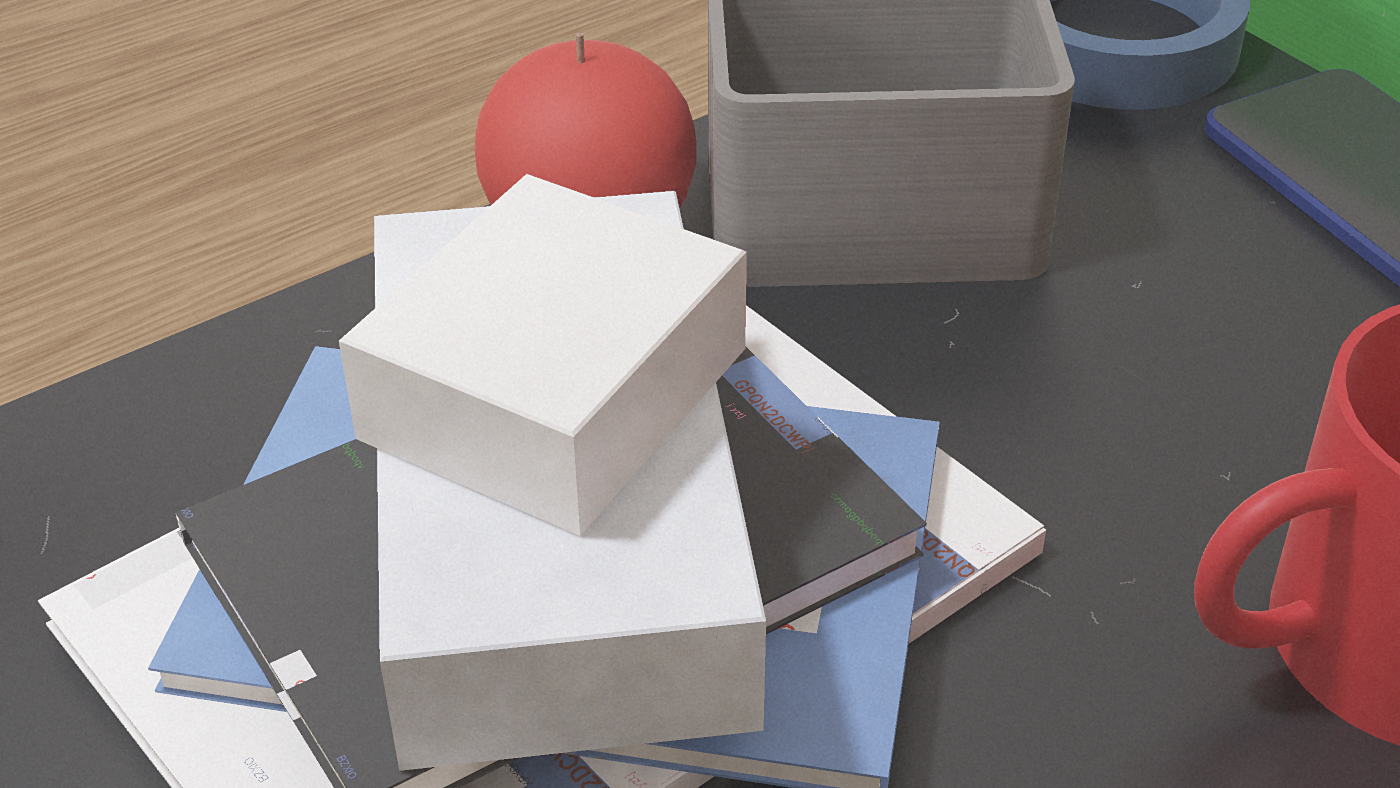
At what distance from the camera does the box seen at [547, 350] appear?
Roughly 46.7 centimeters.
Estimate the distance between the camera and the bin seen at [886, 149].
Roughly 62.6 centimeters.
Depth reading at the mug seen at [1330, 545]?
Roughly 50.0 centimeters.
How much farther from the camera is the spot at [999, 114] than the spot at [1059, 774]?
Roughly 11.0 centimeters.
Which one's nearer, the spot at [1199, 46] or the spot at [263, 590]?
The spot at [263, 590].
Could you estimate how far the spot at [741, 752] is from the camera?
Roughly 48.8 centimeters.
